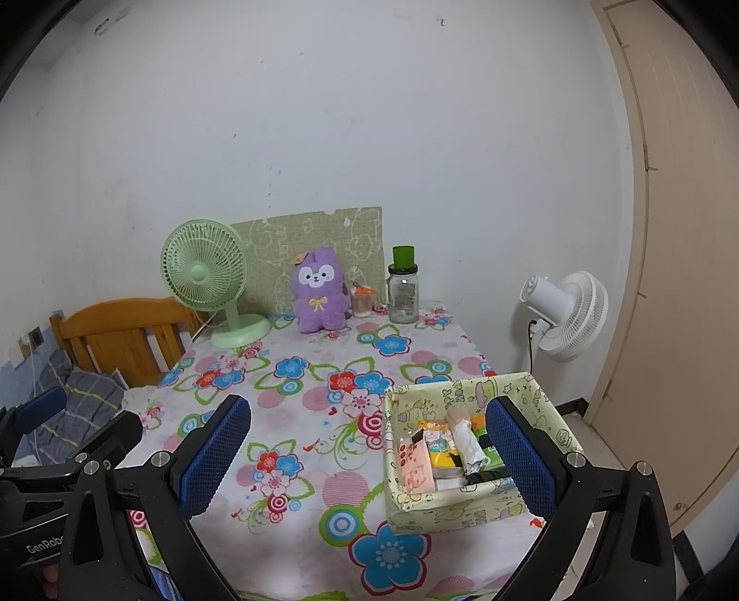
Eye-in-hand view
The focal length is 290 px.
Which would the camera see as farther away: the surface at (340, 493) or the pale patterned box at (467, 502)? -> The surface at (340, 493) is further.
Is it the surface at (427, 137) or the surface at (451, 290) that's farther from the camera? -> The surface at (451, 290) sits farther back.
How far are the pale patterned box at (467, 502) and the white floor fan at (566, 315) from each other? No need to be exact. -> Somewhere around 28 inches.
How far is the white floor fan at (566, 315) from where the picture was taken? No need to be exact. -> I'd say 26 inches.
Estimate the distance that separates the surface at (408, 73) and the surface at (191, 284). No need to be exact. -> It's about 30 inches.
For this image, determine the depth of the surface at (408, 73). No need to be exact. -> Depth: 22 inches.
Length of the straight line joining the surface at (315, 274) and the surface at (340, 493)? No need to be exact. -> Roughly 21 inches.
